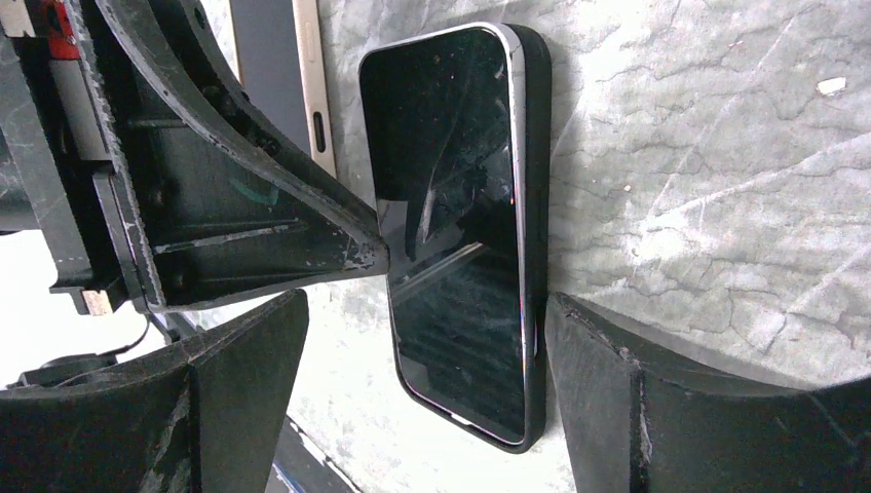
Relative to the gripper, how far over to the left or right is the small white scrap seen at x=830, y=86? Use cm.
8.8 centimetres to the right
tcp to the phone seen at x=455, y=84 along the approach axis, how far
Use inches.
1.7 inches
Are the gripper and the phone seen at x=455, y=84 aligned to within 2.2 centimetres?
Nope
